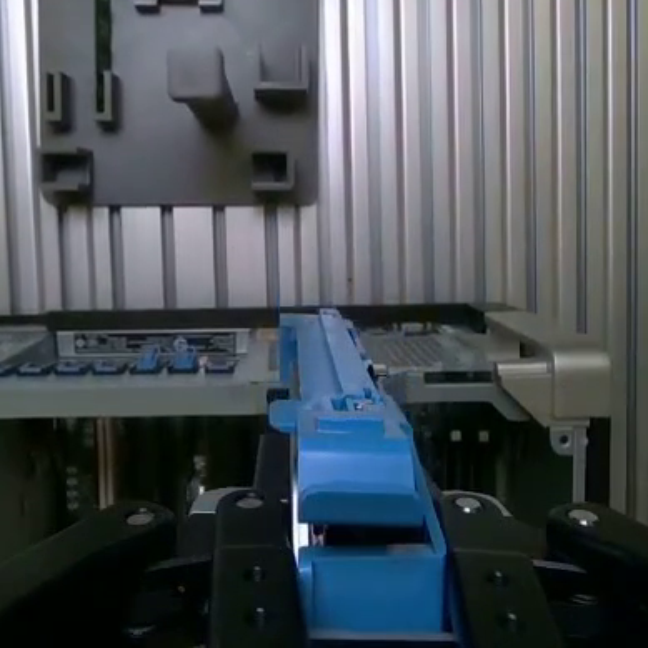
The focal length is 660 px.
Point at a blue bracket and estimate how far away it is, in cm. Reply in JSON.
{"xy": [367, 585], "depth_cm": 9.9}
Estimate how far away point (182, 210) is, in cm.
49.5
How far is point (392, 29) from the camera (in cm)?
50.2
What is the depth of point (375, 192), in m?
0.499
